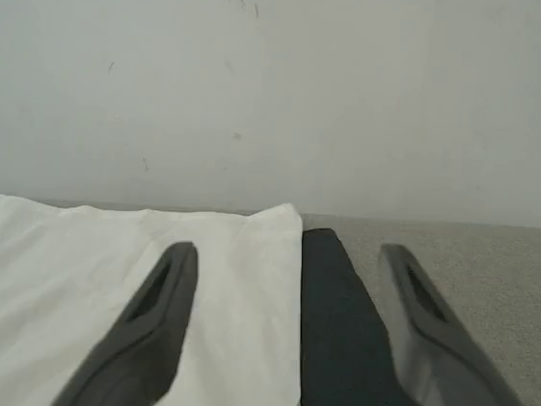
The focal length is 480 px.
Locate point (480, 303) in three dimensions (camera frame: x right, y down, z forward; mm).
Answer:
(164, 79, 368)

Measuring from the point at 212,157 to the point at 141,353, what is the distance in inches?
22.12

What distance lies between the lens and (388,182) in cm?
62.7

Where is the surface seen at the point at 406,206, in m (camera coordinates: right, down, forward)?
(0.184, 0.005, 0.642)

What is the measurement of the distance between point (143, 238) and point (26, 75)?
1.073 ft

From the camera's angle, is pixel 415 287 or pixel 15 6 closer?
pixel 415 287

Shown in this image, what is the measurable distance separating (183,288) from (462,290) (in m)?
0.340

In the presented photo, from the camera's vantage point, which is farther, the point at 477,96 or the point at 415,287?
the point at 477,96

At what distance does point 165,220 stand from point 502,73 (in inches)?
16.48

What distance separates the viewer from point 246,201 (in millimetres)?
660

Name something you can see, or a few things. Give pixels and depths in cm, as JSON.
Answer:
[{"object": "black sleeve", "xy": [350, 372], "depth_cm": 28.9}]

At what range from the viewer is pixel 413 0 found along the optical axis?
51.6cm

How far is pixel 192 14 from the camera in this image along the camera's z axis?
0.548 meters

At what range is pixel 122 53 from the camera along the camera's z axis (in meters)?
0.578

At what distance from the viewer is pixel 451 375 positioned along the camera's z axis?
7.5cm

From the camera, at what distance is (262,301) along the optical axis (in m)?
0.348

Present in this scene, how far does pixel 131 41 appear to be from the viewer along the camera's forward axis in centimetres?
57.0

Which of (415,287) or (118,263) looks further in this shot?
(118,263)
